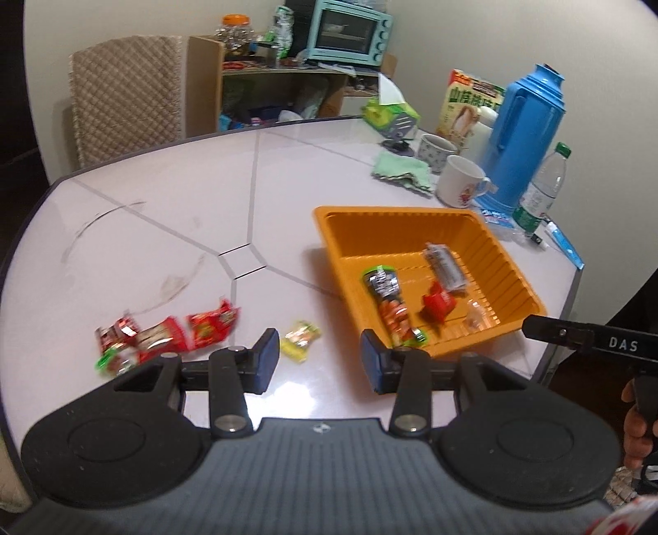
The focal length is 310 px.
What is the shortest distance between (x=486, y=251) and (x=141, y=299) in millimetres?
474

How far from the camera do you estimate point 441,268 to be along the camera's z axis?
0.411m

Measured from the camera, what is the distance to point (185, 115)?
1.262 meters

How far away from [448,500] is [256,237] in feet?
1.315

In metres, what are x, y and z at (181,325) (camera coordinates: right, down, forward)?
(-0.150, 0.071, 0.301)

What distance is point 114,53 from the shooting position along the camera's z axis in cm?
69.6

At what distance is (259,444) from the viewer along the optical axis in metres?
0.054

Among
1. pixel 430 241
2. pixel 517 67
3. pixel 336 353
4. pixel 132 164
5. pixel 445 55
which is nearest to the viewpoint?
pixel 336 353

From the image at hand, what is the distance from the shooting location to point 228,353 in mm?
96

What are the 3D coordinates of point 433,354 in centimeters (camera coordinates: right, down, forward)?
(10.1, 8.5, 25.4)

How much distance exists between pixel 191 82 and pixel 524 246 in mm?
1346

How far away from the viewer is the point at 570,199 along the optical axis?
34.22 inches

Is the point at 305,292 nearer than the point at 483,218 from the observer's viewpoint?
Yes

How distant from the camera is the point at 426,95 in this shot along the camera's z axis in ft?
4.032

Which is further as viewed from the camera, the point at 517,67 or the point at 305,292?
the point at 517,67

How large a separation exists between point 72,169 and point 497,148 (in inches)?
63.10

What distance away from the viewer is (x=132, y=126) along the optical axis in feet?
2.990

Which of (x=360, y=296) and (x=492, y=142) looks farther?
(x=492, y=142)

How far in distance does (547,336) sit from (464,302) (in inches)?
8.07

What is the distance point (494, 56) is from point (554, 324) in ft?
4.016

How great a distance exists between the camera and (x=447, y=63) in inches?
42.06

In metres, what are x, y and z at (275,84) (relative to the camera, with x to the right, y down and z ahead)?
(-0.236, -0.908, 1.390)

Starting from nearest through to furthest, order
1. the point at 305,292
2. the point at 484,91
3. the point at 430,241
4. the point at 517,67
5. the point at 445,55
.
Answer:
the point at 305,292, the point at 430,241, the point at 484,91, the point at 517,67, the point at 445,55
